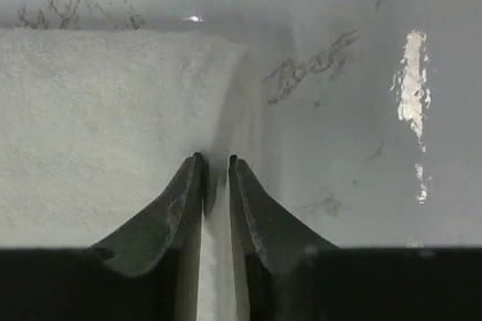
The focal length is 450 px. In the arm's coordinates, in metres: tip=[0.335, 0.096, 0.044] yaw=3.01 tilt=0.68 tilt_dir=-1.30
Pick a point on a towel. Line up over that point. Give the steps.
Towel: pixel (6, 137)
Going straight down, the gripper lands at: (227, 155)
Gap right in the image ≈ -0.102 m
Gap up in the image ≈ -0.003 m
Image right, in the arm's axes = (cos(yaw), sin(yaw)) = (cos(3.01), sin(3.01)) = (-0.991, 0.131)
Image up, in the arm's axes = (-sin(yaw), cos(yaw)) = (-0.131, -0.991)
Move = gap right × image right + gap up × image up = -0.102 × (-0.991, 0.131) + (-0.003) × (-0.131, -0.991) = (0.101, -0.010) m
New position = tip + move = (0.335, 0.096) + (0.101, -0.010) = (0.436, 0.086) m
Distance to move = √(0.101² + (-0.010)²) = 0.101 m
Lined up to begin with (within 0.02 m)? 0.101 ≥ 0.02, so no
